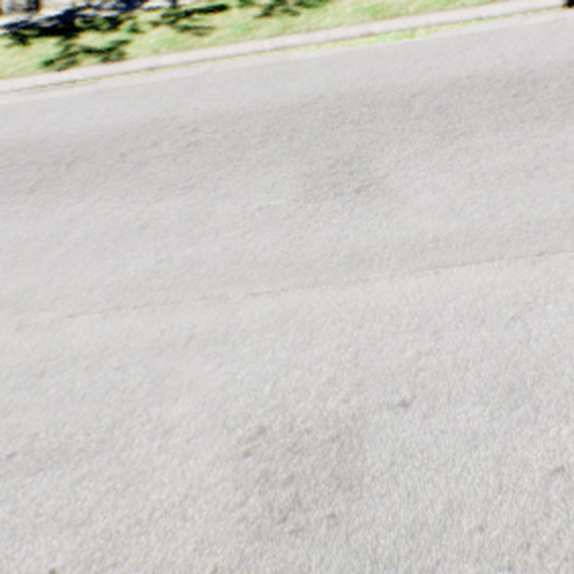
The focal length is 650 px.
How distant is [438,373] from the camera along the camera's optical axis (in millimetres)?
3764

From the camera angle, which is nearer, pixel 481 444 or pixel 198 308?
pixel 481 444

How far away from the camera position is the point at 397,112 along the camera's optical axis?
20.0ft

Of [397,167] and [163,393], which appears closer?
[163,393]

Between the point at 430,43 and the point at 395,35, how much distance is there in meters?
0.57

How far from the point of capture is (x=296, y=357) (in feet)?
13.7

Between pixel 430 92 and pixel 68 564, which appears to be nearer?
pixel 68 564

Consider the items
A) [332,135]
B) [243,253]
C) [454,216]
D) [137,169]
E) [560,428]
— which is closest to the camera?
[560,428]

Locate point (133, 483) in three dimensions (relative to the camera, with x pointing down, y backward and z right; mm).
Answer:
(1018, -3877, -767)

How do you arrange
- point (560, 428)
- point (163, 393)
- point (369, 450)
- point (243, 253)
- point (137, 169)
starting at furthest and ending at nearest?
1. point (137, 169)
2. point (243, 253)
3. point (163, 393)
4. point (369, 450)
5. point (560, 428)

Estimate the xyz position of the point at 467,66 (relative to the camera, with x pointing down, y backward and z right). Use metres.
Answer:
(-2.35, -6.48, 1.91)

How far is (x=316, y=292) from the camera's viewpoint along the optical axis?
15.0 feet

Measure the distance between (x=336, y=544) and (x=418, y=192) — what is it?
278cm

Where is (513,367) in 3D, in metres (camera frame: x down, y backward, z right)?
(0.46, -3.63, 1.31)

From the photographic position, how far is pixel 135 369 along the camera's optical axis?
452cm

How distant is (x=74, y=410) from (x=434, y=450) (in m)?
2.24

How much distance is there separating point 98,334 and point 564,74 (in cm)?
472

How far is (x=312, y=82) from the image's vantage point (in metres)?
7.06

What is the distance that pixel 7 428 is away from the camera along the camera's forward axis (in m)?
4.46

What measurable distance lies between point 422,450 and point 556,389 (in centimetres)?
80

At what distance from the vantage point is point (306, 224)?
16.9ft

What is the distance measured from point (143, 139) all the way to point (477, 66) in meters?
3.55

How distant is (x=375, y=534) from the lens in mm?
3227
